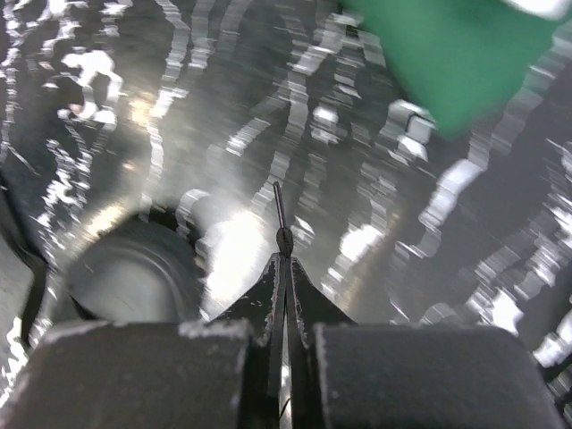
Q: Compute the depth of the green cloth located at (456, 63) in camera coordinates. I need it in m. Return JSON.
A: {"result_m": 0.20}
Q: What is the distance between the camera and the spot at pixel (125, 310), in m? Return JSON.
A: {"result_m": 0.20}
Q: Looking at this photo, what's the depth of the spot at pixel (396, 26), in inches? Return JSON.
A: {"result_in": 8}
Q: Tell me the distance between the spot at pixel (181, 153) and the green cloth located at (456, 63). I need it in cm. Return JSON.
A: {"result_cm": 17}
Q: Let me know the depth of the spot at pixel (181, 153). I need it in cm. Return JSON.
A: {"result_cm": 21}
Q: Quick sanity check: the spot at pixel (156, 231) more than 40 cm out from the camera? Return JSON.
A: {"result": false}
